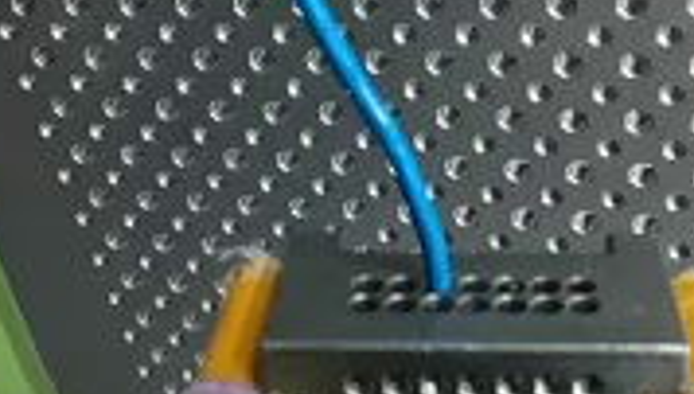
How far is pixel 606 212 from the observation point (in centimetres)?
36.9

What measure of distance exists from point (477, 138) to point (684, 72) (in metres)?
0.071

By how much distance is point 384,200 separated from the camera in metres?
0.389

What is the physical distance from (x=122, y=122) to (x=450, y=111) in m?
0.116

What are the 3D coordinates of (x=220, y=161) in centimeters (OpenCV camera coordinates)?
(-4.3, -1.2, 40.4)

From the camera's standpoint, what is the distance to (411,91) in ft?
1.184

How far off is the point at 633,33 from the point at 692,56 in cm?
1.7

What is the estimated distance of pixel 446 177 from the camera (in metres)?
0.376

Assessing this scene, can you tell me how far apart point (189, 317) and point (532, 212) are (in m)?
0.153

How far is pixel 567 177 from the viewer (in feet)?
1.195

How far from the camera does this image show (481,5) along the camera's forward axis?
0.330 m

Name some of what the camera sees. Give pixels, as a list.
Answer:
- black connector [477, 345]

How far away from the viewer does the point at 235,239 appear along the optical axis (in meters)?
0.426

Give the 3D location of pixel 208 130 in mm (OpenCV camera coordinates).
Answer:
(-46, -22, 397)

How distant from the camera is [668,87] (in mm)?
330
